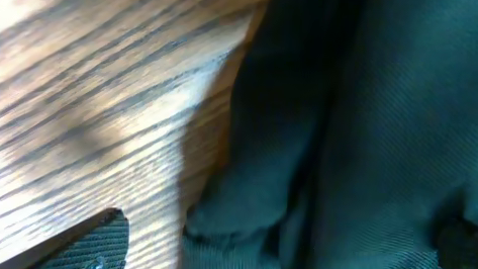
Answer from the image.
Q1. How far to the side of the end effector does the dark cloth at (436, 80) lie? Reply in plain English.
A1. 3.9 cm right, approximately.

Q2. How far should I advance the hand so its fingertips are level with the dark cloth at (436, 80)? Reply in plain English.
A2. About 0.8 cm.

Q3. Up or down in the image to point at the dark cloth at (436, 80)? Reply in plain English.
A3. Up, in its own frame.

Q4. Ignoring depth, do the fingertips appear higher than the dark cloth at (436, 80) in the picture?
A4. No.

